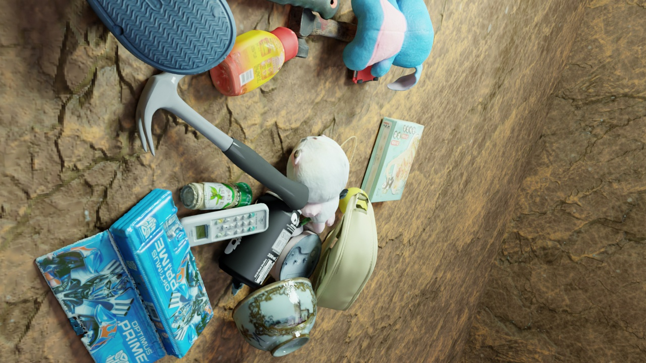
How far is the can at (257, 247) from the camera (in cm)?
76.3
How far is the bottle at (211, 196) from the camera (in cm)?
67.7
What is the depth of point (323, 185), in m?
0.766
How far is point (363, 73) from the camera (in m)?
0.869
